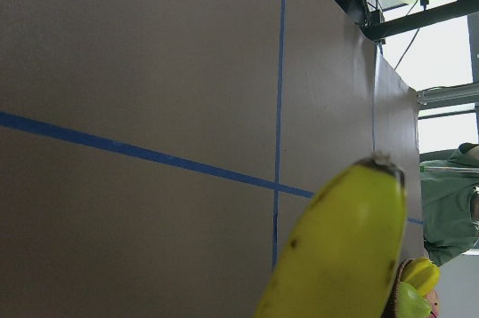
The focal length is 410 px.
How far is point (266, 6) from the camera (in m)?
0.60
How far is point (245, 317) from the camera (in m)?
0.50
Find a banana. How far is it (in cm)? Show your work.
Location: (327, 291)
Edge pixels: (284, 246), (389, 291)
Apparent size = √((389 - 284)² + (291 - 246)²) = 114 px
Real size ≈ 3.2 cm
Distance = focal length · real size / apparent size = 410 · 3.2 / 114 = 11.5 cm
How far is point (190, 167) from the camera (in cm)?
44.6
